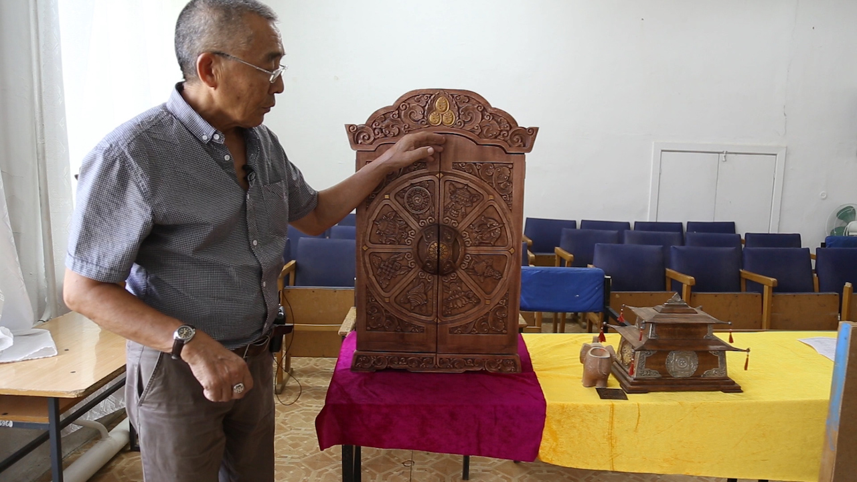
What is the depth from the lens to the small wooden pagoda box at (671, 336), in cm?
150.5
